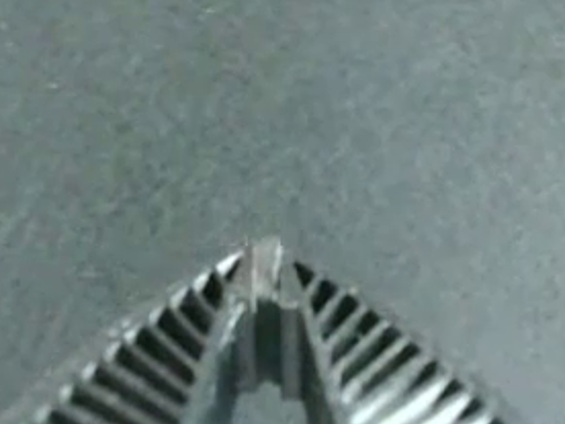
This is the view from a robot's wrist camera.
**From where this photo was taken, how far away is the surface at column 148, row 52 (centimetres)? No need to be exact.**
around 20 centimetres

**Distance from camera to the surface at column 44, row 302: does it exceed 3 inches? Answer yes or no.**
yes

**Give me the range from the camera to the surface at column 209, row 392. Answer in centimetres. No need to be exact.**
around 10 centimetres

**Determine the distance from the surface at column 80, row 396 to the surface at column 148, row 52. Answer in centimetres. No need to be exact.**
around 11 centimetres

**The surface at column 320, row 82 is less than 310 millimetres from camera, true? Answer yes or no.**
yes

